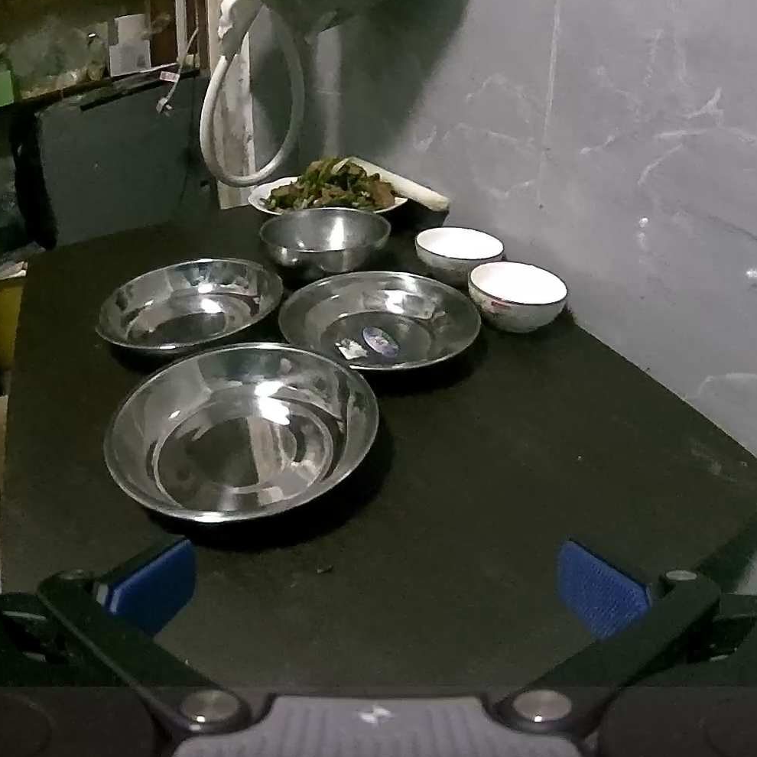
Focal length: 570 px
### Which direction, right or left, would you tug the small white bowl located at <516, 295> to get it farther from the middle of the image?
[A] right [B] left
A

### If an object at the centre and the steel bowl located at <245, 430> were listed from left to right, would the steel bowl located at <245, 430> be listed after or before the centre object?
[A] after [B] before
B

